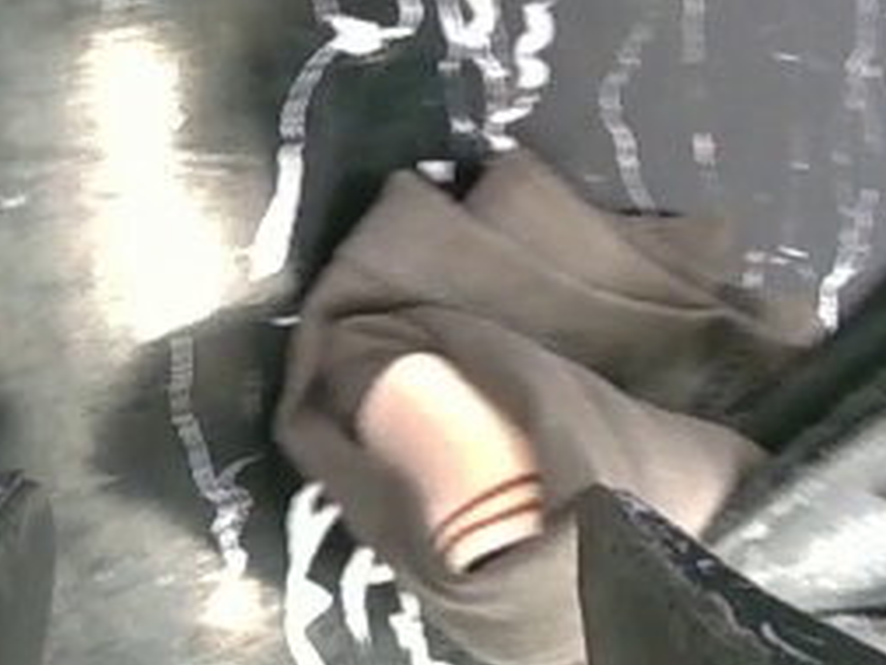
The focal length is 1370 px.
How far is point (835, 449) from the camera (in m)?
0.18
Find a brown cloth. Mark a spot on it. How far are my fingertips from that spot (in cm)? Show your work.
Where the fingertips would meet: pixel (320, 519), depth ≈ 14.9 cm
Brown cloth: pixel (607, 330), depth ≈ 20.9 cm
Ahead = object depth − fingertip depth = 20.9 − 14.9 = 6.0 cm
Right of the fingertips ≈ 4.3 cm
Down from the fingertips ≈ -2.1 cm
Distance = √(ahead² + right² + down²) = √(6.0² + 4.3² + (-2.1)²) = 7.7 cm
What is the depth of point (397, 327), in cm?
19.9
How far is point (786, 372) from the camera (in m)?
0.20
